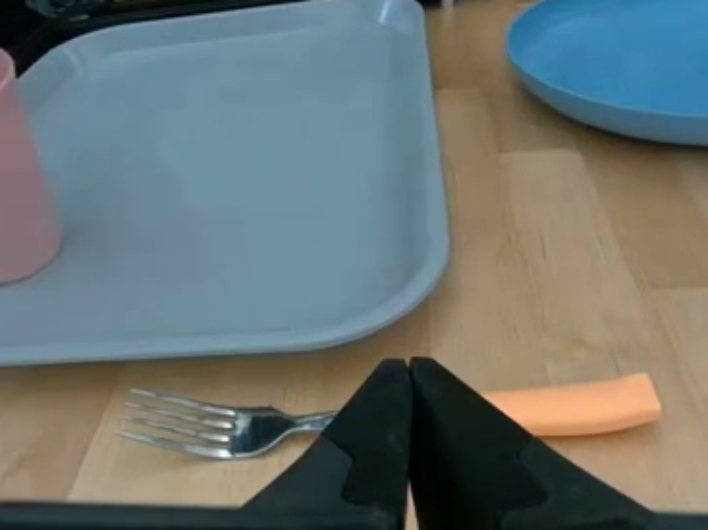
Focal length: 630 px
Query: How far from the fork located at [253, 432] is the spot at pixel [446, 442] in cm?
Result: 18.1 cm
Query: Compute the depth of the fork located at [253, 432] in camera coordinates. In cm, please.
Result: 24.4 cm
Query: How far back from the lens is the spot at pixel [658, 432] in cm?
Result: 22.3 cm
Query: I'm trying to figure out if the spot at pixel [446, 442] or the spot at pixel [199, 286] is closer to the camera. Which?
Result: the spot at pixel [446, 442]
Query: Could you check which is nearer to the camera, the spot at pixel [87, 178] or the spot at pixel [681, 243]?
Result: the spot at pixel [681, 243]
Query: Give me the range from the camera to the spot at pixel [560, 428]. In cm, please.
Result: 22.4 cm
